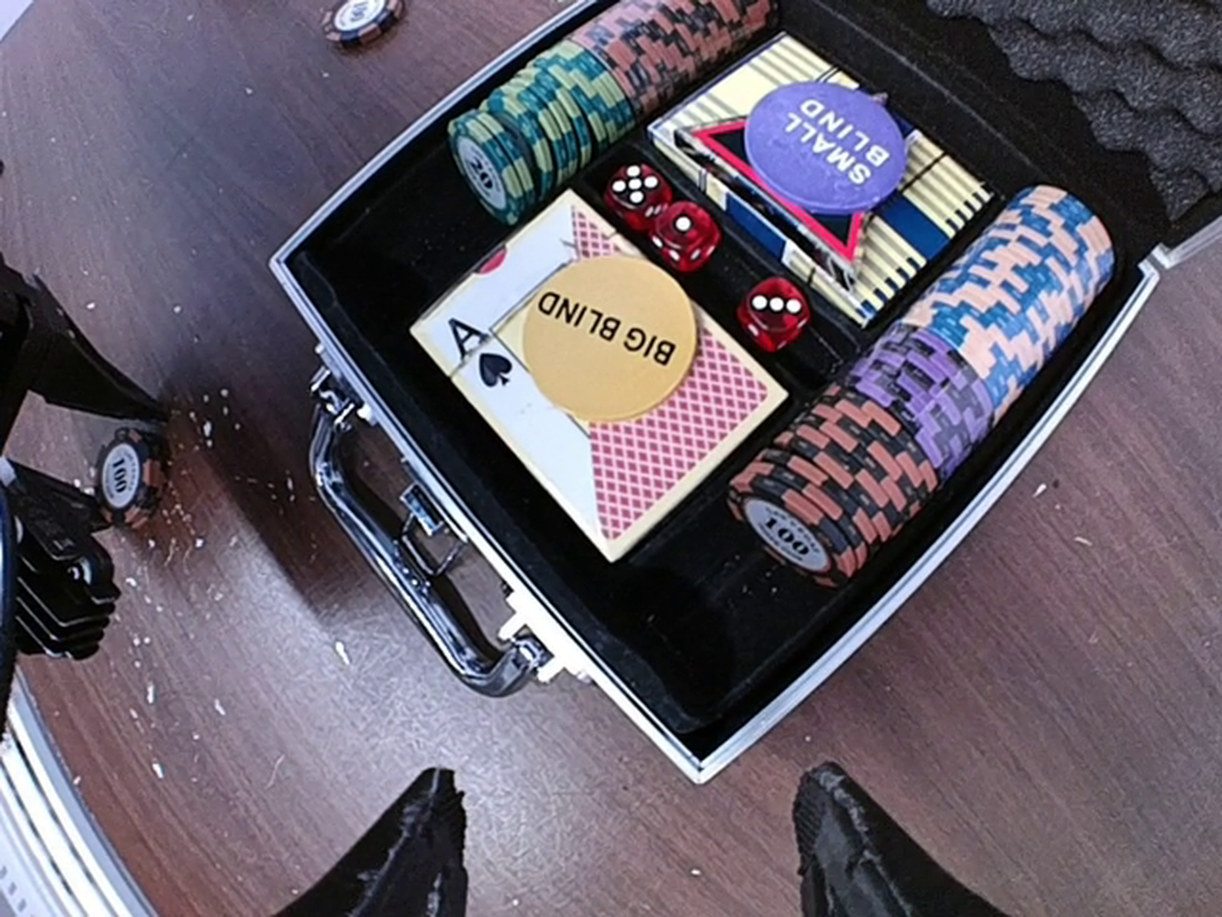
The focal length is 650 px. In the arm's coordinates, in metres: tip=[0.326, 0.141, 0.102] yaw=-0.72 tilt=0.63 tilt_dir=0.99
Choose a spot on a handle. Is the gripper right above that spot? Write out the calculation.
Handle: pixel (503, 673)
Going straight down, the gripper lands at: (656, 726)
Error right in the picture ≈ -0.043 m
Error up in the picture ≈ 0.011 m
Picture right, in the arm's axes = (cos(yaw), sin(yaw)) = (cos(-0.72), sin(-0.72)) = (0.752, -0.659)
Picture up, in the arm's axes = (-sin(yaw), cos(yaw)) = (0.659, 0.752)
Move = error right × picture right + error up × picture up = -0.043 × (0.752, -0.659) + 0.011 × (0.659, 0.752) = (-0.025, 0.037) m
New position = tip + move = (0.326, 0.141) + (-0.025, 0.037) = (0.301, 0.178) m
Distance to move = √((-0.025)² + 0.037²) = 0.045 m
Lined up (within 0.02 m)? 0.045 ≥ 0.02, so no
